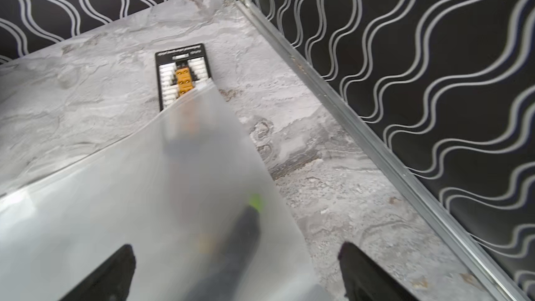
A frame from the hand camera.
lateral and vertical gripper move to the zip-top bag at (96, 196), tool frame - 15.3cm to the left, then 6.3cm down
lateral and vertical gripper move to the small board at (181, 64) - 7.9cm to the left, then 4.5cm up
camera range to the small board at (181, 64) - 27.3cm
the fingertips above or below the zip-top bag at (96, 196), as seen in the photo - below
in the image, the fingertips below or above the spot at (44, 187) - below
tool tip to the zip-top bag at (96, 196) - 19.7cm
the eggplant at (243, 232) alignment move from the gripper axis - 0.2cm to the right, then 7.7cm down
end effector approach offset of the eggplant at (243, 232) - 7.8cm
